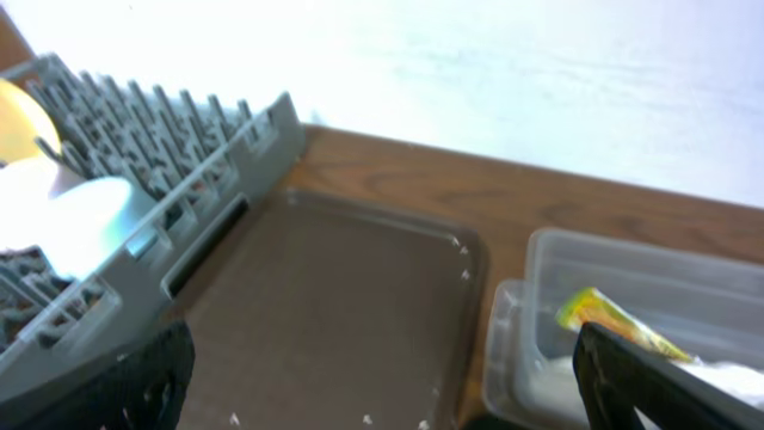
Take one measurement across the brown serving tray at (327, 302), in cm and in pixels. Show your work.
True size: about 31.9 cm
Edge pixels: (172, 310), (478, 310)
Size in the image = 478 - 172 = 306 px
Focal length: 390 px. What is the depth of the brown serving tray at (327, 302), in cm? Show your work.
Depth = focal length * true size / size in the image = 390 * 31.9 / 306 = 40.7 cm
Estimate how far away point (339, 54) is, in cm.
55.0
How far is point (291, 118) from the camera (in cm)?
56.1
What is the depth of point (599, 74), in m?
0.44
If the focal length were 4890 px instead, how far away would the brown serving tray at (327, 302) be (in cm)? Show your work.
Depth = focal length * true size / size in the image = 4890 * 31.9 / 306 = 509.8 cm
